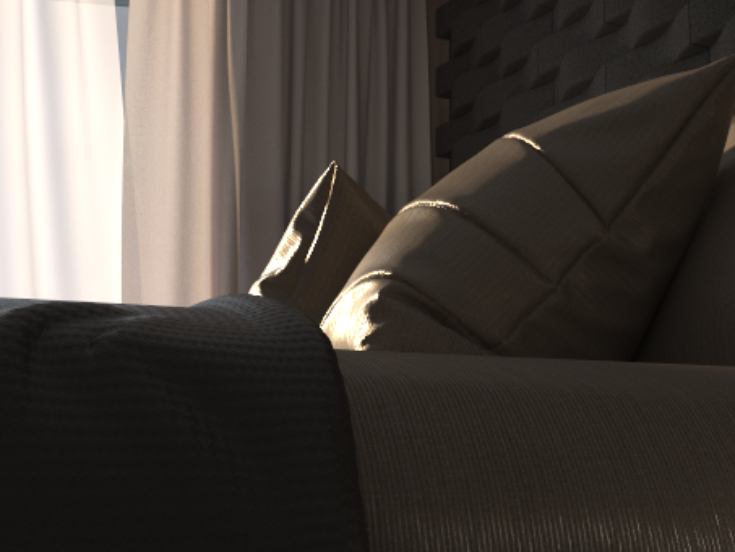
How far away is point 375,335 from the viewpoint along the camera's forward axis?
1.51 metres

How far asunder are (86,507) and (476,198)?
3.16 ft

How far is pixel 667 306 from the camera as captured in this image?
1.59 metres

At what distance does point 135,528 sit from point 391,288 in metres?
0.86

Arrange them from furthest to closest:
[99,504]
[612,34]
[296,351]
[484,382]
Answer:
[612,34]
[484,382]
[296,351]
[99,504]

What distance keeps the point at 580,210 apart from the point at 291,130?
3025 millimetres

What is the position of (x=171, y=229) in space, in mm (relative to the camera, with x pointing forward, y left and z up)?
(4285, 565, 132)

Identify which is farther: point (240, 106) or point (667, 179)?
point (240, 106)

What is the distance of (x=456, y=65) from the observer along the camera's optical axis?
4.54 m

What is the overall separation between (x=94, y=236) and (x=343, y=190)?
2.42 metres

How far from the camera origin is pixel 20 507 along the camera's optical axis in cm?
67

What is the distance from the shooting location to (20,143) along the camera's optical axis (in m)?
4.13

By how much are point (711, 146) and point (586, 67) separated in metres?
2.06

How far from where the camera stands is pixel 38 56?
427 cm

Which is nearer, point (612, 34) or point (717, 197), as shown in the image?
point (717, 197)

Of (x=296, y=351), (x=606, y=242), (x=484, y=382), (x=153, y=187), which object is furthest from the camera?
(x=153, y=187)

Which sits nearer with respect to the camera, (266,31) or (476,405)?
(476,405)

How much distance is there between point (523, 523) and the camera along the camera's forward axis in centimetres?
76

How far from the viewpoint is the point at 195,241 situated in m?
4.25

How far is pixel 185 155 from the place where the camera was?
4.33 m

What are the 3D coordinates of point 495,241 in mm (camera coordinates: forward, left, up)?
(1543, -139, 38)

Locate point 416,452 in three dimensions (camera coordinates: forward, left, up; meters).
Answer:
(0.77, -0.03, -0.10)

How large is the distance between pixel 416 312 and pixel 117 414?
2.66 ft
